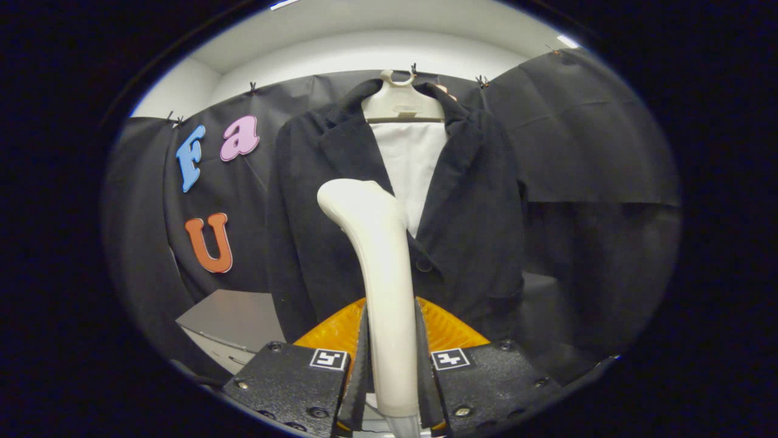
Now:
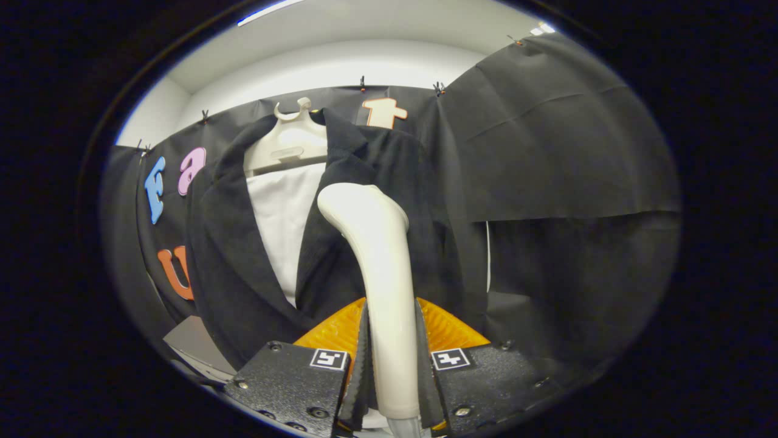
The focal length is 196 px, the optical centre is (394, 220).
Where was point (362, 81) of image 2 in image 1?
[414, 68]
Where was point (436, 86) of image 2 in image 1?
[479, 79]
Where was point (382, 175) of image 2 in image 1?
[484, 142]
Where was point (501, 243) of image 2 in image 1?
[535, 224]
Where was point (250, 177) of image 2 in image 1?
[373, 124]
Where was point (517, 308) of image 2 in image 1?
[544, 290]
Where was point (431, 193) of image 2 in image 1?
[516, 159]
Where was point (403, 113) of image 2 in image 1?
hidden
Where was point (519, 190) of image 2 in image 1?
[556, 175]
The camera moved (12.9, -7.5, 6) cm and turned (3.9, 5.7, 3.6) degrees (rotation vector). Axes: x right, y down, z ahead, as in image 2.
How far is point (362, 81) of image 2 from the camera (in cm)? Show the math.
Match in image 1: (414, 68)
Lens distortion: too large to triangulate
Estimated depth ≈ 66.1 cm
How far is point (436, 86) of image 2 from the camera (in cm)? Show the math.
Match in image 1: (479, 79)
Lens distortion: too large to triangulate
Estimated depth ≈ 73.6 cm
